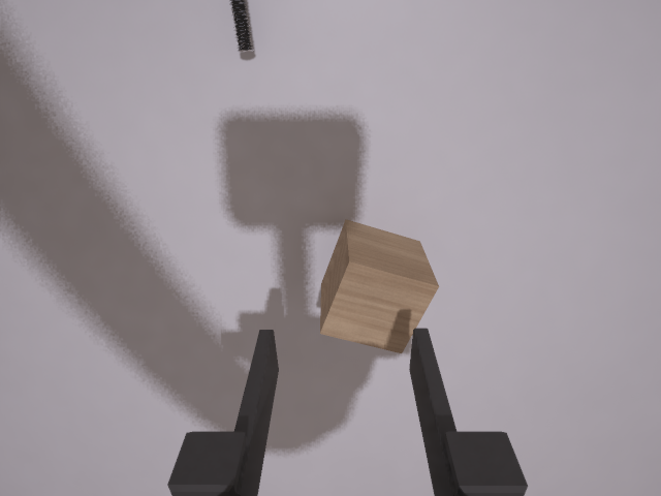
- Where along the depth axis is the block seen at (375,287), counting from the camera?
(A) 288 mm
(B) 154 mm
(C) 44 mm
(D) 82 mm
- (B) 154 mm
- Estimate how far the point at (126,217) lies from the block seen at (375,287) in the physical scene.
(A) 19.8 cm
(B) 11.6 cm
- (B) 11.6 cm
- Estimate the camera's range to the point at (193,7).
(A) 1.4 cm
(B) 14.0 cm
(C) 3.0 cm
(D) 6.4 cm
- (B) 14.0 cm
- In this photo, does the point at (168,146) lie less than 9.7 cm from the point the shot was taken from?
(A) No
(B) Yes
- (A) No
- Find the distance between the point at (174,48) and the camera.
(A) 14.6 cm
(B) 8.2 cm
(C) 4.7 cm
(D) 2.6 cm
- (A) 14.6 cm
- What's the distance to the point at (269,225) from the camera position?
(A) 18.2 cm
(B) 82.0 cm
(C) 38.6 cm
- (A) 18.2 cm
